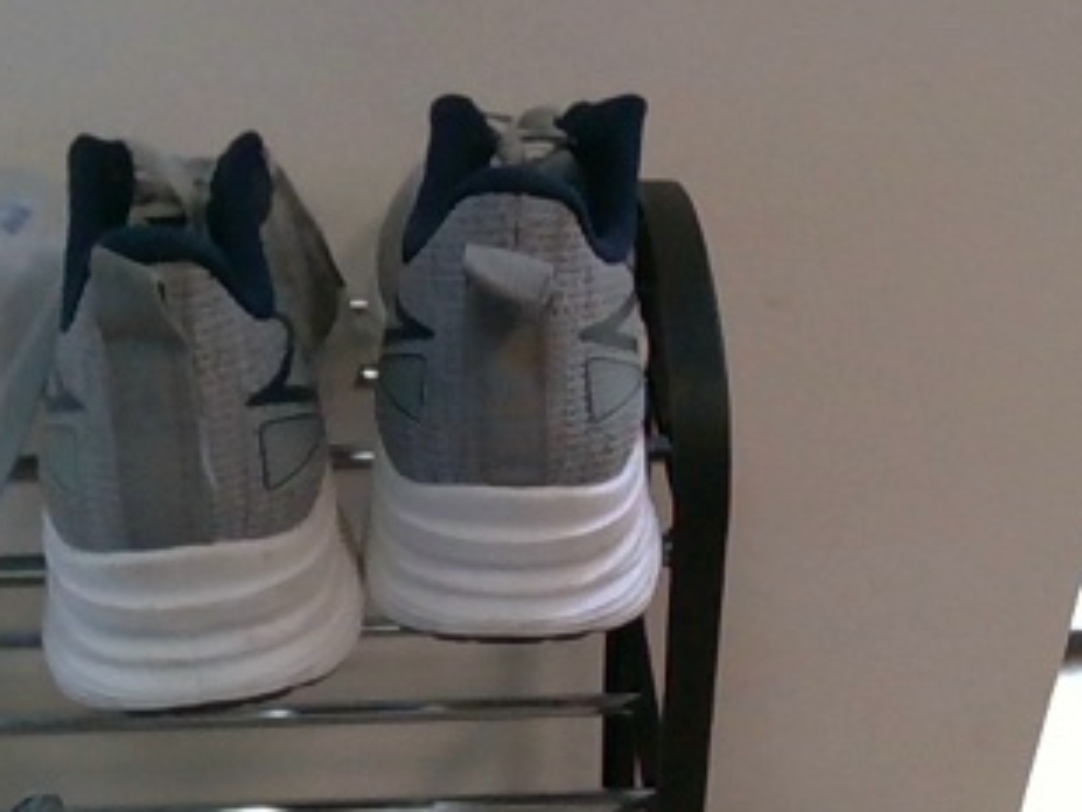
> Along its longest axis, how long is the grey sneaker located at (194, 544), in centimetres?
14.1cm.
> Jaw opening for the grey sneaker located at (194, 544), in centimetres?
6.9cm.
